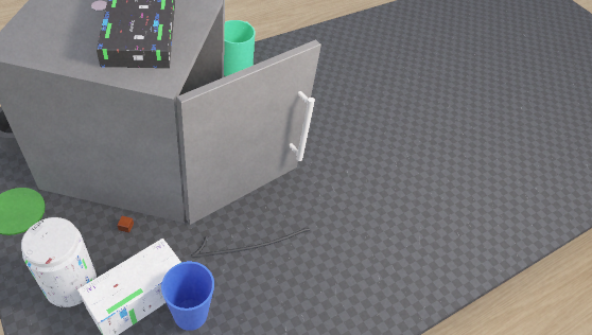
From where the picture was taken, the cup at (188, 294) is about 84.7 cm away.
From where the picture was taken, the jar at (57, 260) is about 71.9 cm away.
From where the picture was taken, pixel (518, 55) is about 138.0 cm away.
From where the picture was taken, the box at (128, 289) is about 78.1 cm away.
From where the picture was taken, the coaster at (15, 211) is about 91.6 cm away.
